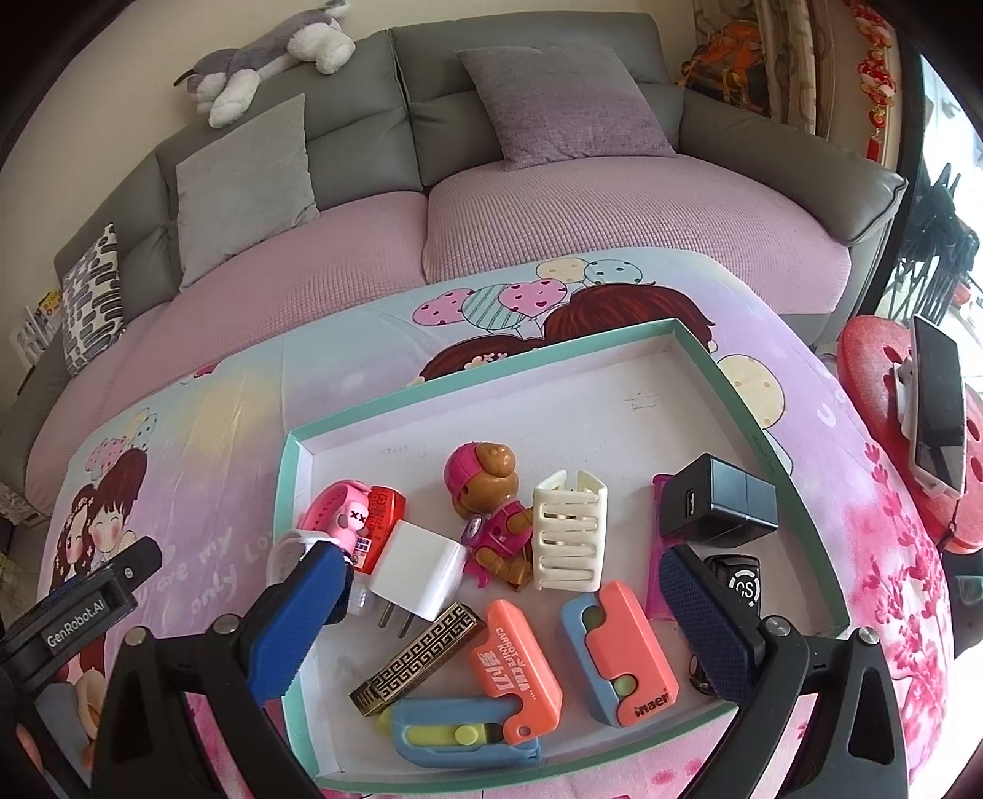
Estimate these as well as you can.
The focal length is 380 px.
<question>In image coordinates where y increases downward, which object has the bigger y value: the pink watch or the gold patterned bar? Answer in JSON.</question>
<answer>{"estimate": "the gold patterned bar"}</answer>
<question>When shrinking the frame from the left edge only, which survives the crop longest, the pink watch or the black adapter? Answer in JSON.</question>
<answer>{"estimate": "the black adapter"}</answer>
<question>Dragging the mouse pointer from the black adapter to the gold patterned bar in this image, which way would it move, right or left? Answer in JSON.</question>
<answer>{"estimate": "left"}</answer>
<question>Consider two statements: the cream slotted clip is to the right of the white plug charger, and the cream slotted clip is to the left of the white plug charger. Which statement fails, the first claim or the second claim? Answer in JSON.</question>
<answer>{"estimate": "the second claim"}</answer>
<question>Splitting the picture with one vertical line so the gold patterned bar and the cream slotted clip land on different sides, which side gets the cream slotted clip: right or left? Answer in JSON.</question>
<answer>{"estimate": "right"}</answer>
<question>From the camera's view, the space between the pink watch and the blue-and-orange block located at (618, 653) lies on which side of the blue-and-orange block located at (618, 653), left or right? Answer in JSON.</question>
<answer>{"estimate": "left"}</answer>
